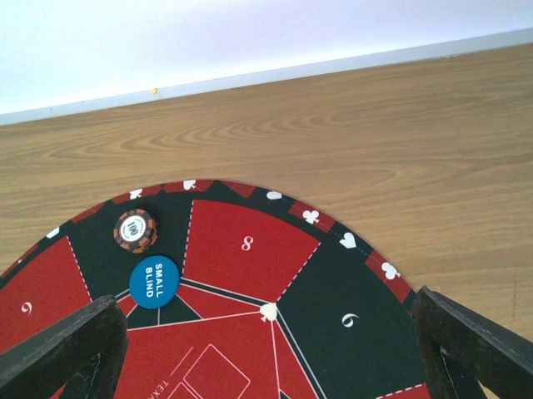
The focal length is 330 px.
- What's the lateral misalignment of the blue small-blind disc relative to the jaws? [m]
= 0.106 left
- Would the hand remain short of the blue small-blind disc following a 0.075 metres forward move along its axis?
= yes
